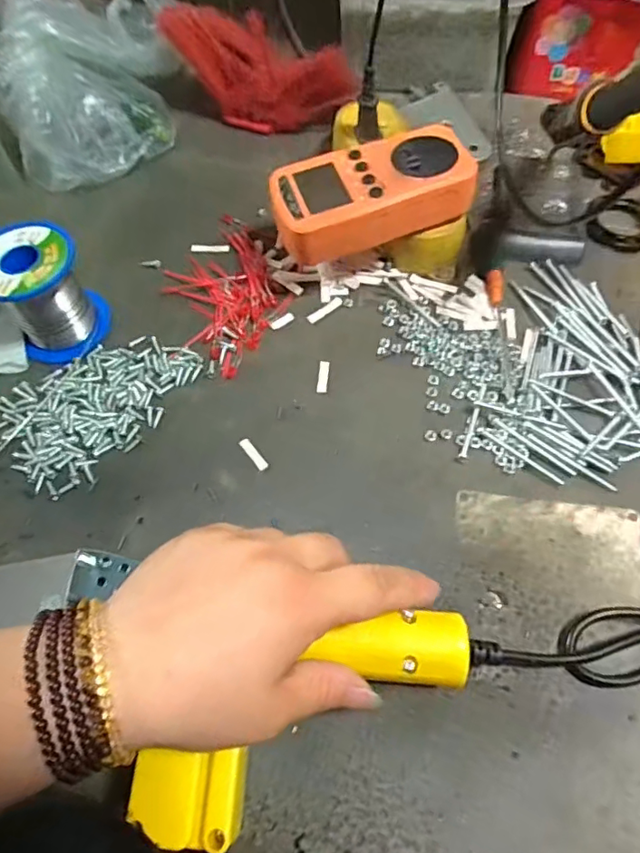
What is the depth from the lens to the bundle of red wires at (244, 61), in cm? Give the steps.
Opposite edges: (158, 17), (349, 100)
Physical size parallel to the image plane ≈ 17.8 cm
Apparent size = √((349 − 158)² + (100 − 17)²) = 208 px
Focal length ≈ 540 px
Distance = focal length × physical size ÷ apparent size = 540 × 17.8 ÷ 208 = 46.2 cm
